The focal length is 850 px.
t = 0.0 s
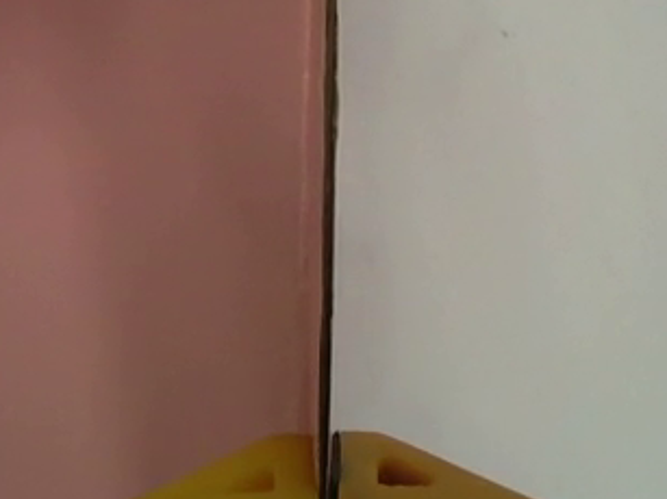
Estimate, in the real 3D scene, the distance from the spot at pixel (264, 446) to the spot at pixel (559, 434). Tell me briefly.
approx 31.5 cm
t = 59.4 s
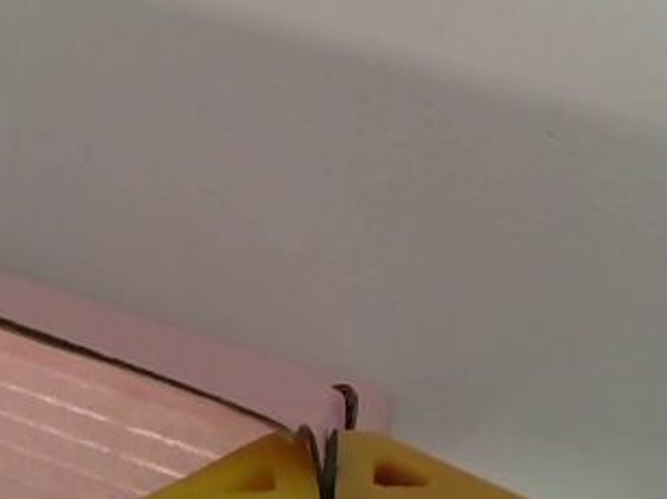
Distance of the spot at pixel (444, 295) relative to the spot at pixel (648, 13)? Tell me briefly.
About 9.4 cm, straight-line.
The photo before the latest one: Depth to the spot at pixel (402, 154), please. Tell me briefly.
Looks like 32.1 cm.
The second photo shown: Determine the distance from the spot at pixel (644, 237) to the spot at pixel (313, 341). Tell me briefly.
Roughly 8.6 cm in a straight line.
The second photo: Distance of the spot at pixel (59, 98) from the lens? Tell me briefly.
It's roughly 24.5 cm from the lens.
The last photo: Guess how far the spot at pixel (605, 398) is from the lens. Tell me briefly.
20.6 cm from the camera.
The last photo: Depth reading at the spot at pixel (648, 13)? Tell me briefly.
The depth is 22.4 cm.
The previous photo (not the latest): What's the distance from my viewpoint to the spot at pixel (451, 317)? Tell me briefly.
Depth: 33.7 cm.
